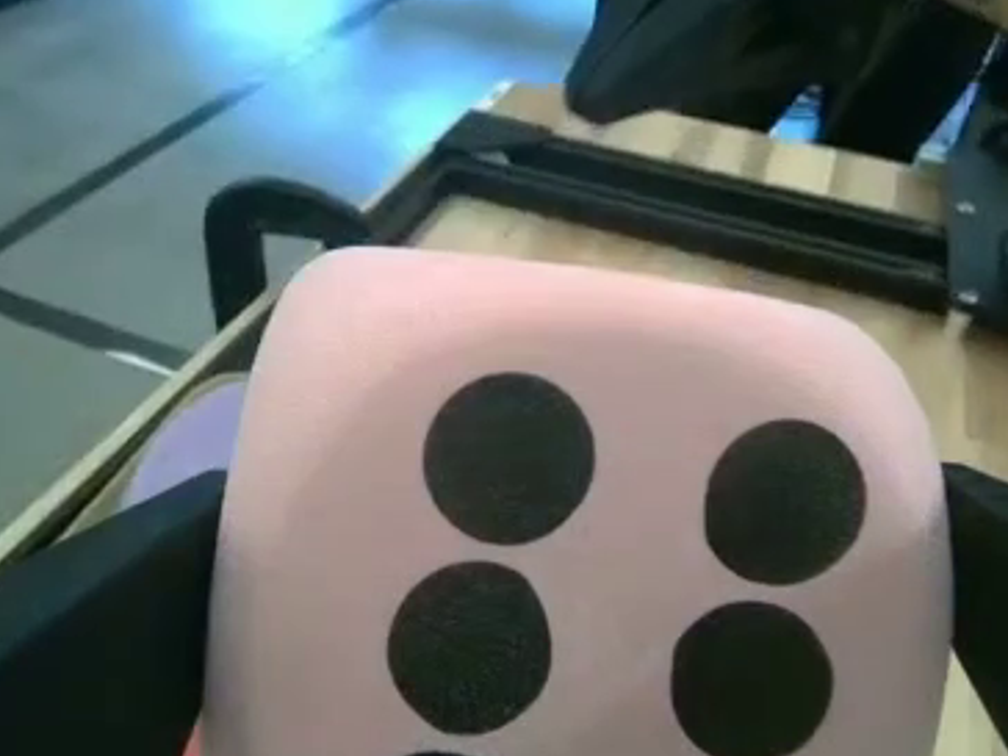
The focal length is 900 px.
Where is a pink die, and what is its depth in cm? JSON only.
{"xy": [580, 613], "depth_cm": 8.8}
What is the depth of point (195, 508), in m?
0.093
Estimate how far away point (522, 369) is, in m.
0.088
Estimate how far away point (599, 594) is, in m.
0.088
